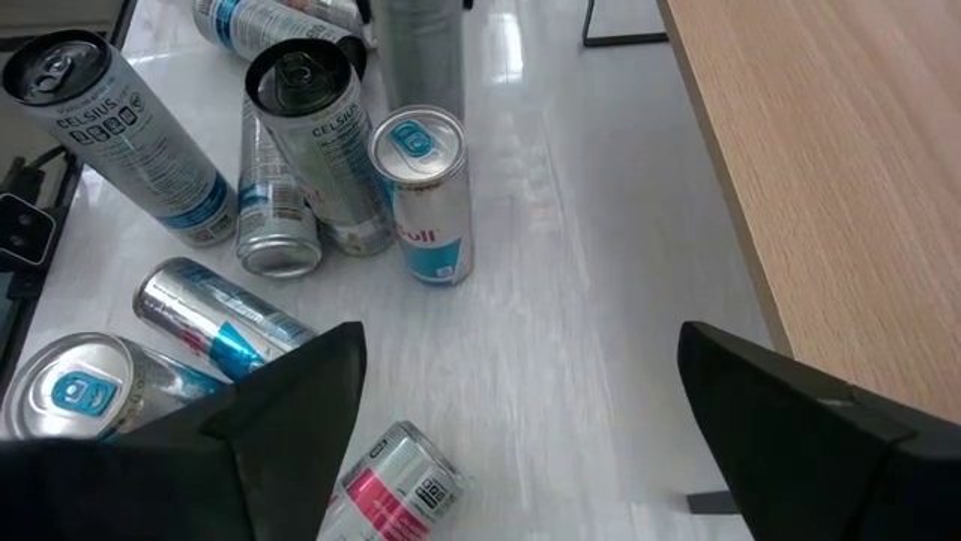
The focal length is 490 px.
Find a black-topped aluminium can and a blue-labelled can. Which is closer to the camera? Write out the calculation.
Black-topped aluminium can: at (78, 89), depth ≈ 24.7 cm
Blue-labelled can: at (191, 302), depth ≈ 30.9 cm
Compare the depths: 24.7 < 30.9
Closer to the camera: black-topped aluminium can
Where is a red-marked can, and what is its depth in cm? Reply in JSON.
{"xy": [398, 490], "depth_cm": 25.2}
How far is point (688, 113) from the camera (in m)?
0.433
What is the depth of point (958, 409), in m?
0.179
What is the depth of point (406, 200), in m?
0.260
